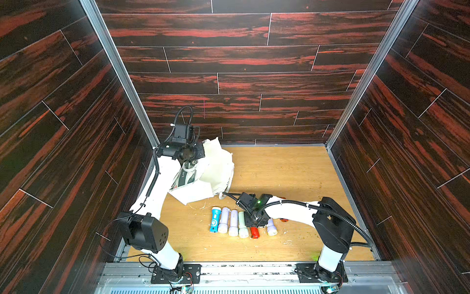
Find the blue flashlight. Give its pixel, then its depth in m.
(216, 213), 0.884 m
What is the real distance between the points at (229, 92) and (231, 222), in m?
0.657
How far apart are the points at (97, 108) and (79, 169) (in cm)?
26.1
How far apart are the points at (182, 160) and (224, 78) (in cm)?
52.8
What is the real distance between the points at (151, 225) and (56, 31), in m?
0.683
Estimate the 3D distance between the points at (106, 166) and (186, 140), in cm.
44.6
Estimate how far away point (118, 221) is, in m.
0.425
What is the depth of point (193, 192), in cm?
77.5
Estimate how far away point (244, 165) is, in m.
1.116
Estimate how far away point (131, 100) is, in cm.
95.5
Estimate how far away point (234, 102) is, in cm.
98.1
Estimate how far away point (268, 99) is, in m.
0.965
